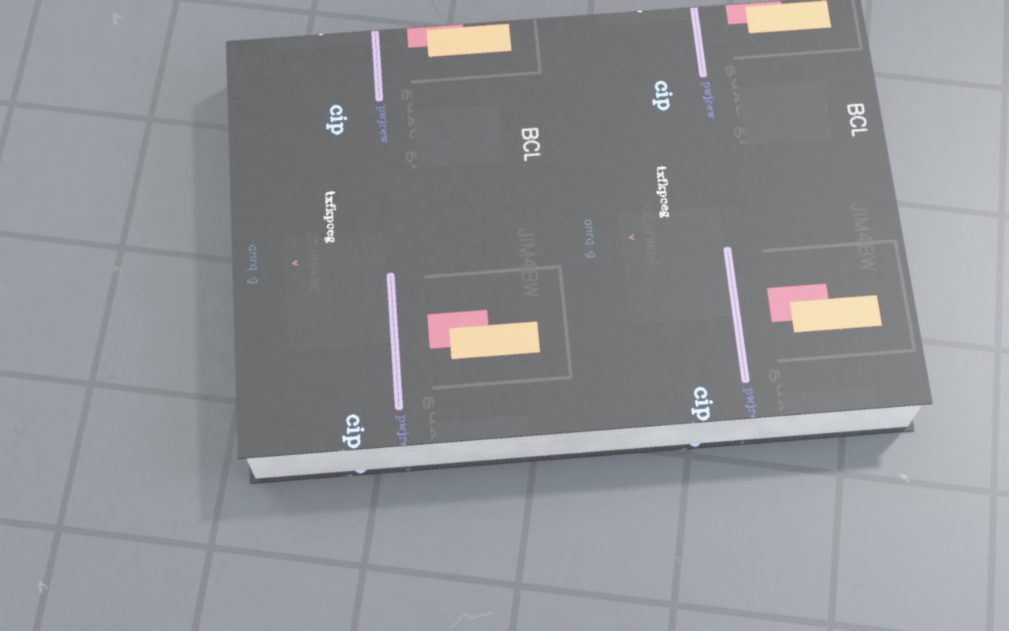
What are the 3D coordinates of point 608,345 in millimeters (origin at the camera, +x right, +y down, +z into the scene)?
(33, 10, 580)

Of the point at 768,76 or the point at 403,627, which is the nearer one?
the point at 403,627

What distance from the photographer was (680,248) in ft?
1.94

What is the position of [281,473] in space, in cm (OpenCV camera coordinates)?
(-7.3, 5.2, 59.0)

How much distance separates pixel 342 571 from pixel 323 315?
0.08 metres

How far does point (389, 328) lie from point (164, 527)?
9.9 cm

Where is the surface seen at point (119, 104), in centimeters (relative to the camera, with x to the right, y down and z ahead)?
(-13.8, -7.6, 64.5)

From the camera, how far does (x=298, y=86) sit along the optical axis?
2.016 ft

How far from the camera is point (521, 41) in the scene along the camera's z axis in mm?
621

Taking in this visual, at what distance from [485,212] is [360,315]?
55 mm

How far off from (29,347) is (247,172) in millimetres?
96

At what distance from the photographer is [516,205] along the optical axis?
23.54 inches

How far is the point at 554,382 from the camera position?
57.5 cm

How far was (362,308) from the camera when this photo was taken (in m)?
0.58

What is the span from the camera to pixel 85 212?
0.63 m

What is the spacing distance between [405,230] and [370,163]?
27 millimetres

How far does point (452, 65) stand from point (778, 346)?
0.15 meters

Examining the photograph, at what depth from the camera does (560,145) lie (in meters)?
0.61

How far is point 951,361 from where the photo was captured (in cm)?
60.8
